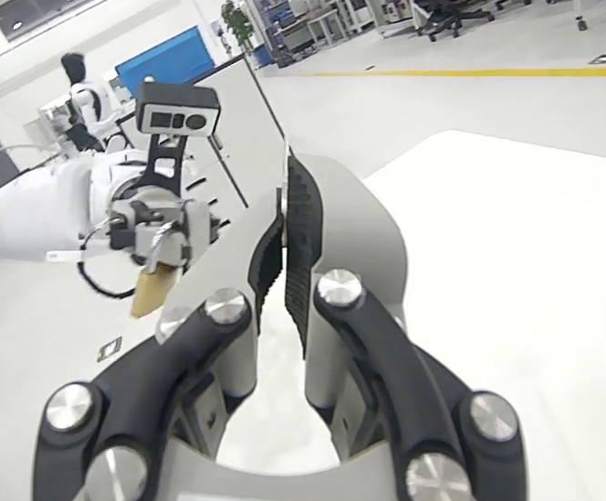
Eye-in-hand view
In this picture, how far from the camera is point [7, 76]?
20.3 feet

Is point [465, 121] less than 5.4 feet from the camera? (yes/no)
No

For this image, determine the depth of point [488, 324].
1.2 feet

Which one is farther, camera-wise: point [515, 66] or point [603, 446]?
Point [515, 66]

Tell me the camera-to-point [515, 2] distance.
14.9 feet

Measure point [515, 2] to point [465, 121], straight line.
9.9 feet

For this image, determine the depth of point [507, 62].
10.0 feet

